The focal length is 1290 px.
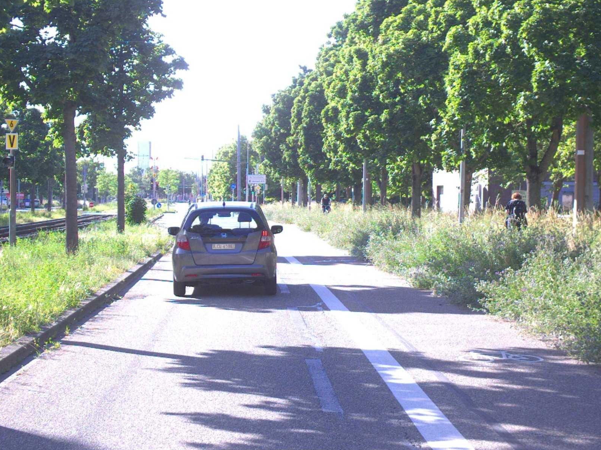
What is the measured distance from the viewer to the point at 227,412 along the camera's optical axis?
375 inches

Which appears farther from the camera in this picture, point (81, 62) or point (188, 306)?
point (81, 62)

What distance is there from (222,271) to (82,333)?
482cm

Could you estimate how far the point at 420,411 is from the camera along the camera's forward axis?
960cm

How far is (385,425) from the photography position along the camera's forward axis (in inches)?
358

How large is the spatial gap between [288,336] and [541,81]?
47.1 ft

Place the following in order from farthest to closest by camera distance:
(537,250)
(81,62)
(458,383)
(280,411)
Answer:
1. (81,62)
2. (537,250)
3. (458,383)
4. (280,411)

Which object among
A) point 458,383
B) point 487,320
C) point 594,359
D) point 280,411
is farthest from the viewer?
point 487,320

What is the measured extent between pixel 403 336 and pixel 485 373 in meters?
3.20

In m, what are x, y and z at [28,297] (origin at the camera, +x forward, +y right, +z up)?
(16.07, -3.39, -0.91)

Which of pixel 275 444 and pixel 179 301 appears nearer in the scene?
pixel 275 444

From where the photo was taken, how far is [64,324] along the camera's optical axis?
48.7ft

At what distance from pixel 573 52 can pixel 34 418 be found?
80.1 ft

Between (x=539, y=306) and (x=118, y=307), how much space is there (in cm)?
683

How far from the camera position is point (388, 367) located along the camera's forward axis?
472 inches

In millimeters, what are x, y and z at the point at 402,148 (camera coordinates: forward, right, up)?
(61026, 4846, 3605)

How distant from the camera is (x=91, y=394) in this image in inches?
405

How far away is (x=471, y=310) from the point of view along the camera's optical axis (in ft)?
58.6

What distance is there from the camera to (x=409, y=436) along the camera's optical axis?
8.56 metres

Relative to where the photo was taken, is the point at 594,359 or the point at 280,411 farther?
the point at 594,359

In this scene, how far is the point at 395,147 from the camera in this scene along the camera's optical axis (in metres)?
61.5

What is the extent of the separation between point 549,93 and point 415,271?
4695 millimetres

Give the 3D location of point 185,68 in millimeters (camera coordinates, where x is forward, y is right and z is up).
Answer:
(40471, -3607, 4879)
